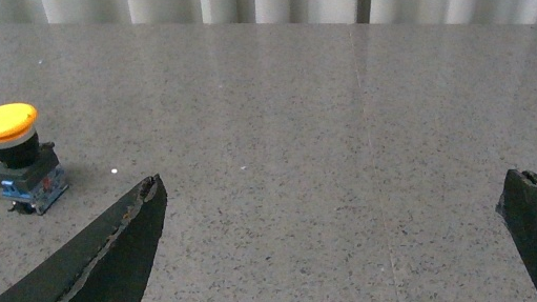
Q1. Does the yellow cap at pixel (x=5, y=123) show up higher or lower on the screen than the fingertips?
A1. higher

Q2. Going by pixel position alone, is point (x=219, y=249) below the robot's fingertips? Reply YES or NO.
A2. YES

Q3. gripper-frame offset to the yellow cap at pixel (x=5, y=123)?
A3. 19.6 cm to the left, then 8.7 cm down, then 15.3 cm forward

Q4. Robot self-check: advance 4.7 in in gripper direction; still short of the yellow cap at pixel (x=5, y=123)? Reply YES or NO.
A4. YES

